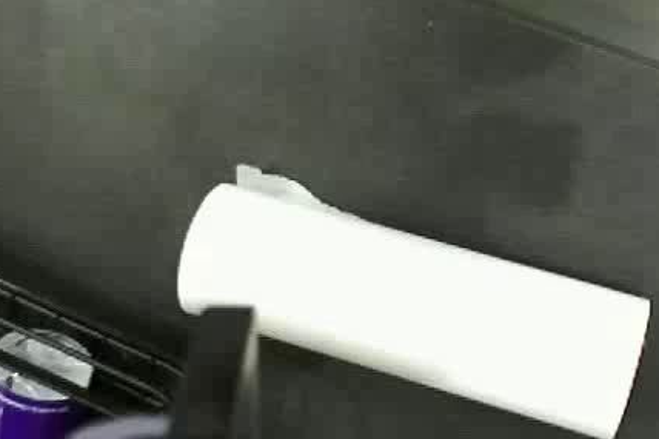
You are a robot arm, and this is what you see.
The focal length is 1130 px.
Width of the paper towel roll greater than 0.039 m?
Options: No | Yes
Yes
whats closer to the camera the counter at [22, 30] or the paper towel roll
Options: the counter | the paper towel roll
the paper towel roll
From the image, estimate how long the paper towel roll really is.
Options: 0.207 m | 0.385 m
0.207 m
